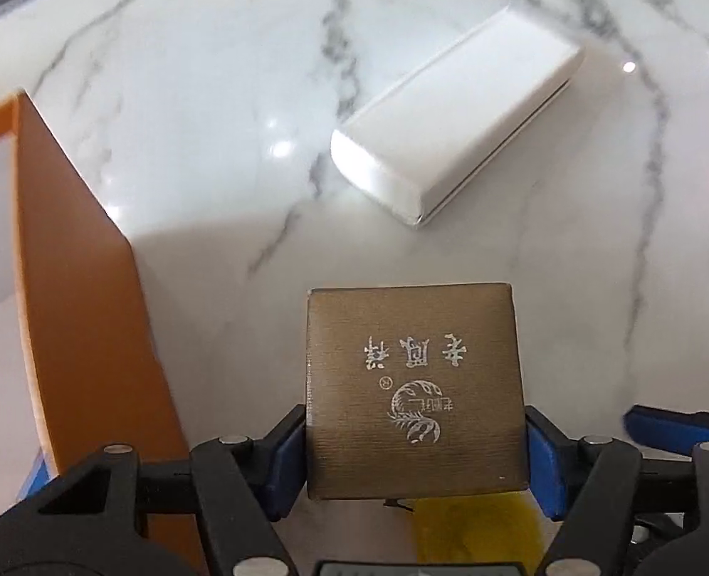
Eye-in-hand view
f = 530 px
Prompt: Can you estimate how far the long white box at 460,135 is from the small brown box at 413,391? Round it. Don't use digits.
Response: Sixteen centimetres.

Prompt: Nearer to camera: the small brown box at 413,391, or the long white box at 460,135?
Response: The small brown box.

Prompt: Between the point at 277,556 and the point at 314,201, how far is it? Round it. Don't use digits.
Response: Twenty-two centimetres.

